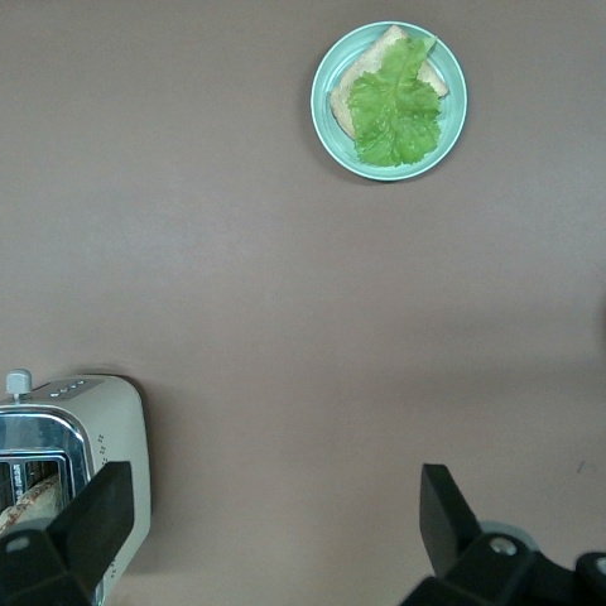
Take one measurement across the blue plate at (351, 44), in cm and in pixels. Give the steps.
Real size ≈ 19.6 cm
Edge pixels: (311, 101), (466, 101)
Apparent size = 466 − 311 = 155 px
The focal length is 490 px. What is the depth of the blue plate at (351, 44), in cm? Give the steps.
Distance = focal length × real size / apparent size = 490 × 19.6 / 155 = 62.0 cm
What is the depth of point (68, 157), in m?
0.651
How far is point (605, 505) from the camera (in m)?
0.676
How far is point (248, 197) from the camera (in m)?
0.651
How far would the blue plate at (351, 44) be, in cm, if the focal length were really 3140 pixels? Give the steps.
Distance = focal length × real size / apparent size = 3140 × 19.6 / 155 = 397.1 cm
